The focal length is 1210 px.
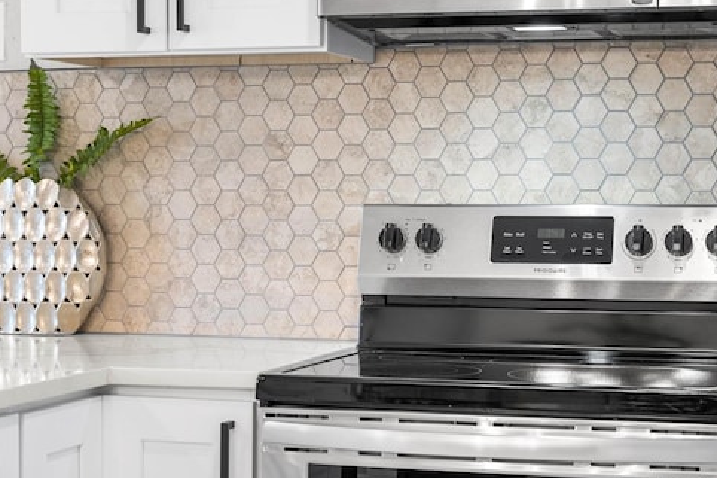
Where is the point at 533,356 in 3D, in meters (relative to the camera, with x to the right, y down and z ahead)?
(0.32, 0.22, 2.21)

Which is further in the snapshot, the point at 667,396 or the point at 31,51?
the point at 31,51

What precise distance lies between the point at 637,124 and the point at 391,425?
0.86 m

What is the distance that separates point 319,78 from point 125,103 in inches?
16.7

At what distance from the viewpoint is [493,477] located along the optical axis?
5.71ft

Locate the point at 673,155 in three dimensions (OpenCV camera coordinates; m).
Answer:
(0.59, -0.16, 2.28)

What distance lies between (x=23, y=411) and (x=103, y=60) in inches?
37.4

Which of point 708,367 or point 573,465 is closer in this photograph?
point 573,465

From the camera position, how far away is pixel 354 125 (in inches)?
95.7

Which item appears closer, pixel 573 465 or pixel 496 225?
pixel 573 465

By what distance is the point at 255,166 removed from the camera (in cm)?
249

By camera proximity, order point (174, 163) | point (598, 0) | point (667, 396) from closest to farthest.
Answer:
point (667, 396) < point (598, 0) < point (174, 163)

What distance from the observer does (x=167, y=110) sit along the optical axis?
253 cm

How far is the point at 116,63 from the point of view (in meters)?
2.51

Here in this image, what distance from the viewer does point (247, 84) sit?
8.15 ft

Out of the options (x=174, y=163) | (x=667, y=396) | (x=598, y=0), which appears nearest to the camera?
(x=667, y=396)

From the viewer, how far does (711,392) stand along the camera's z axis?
1.67m

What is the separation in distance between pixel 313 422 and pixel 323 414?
0.02 meters

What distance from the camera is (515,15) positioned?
6.94 ft

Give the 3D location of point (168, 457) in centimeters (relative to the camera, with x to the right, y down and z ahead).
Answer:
(-30, 35, 194)

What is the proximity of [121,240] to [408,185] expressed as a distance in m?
0.64

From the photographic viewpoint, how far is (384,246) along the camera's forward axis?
230cm

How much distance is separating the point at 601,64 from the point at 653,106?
0.42 feet
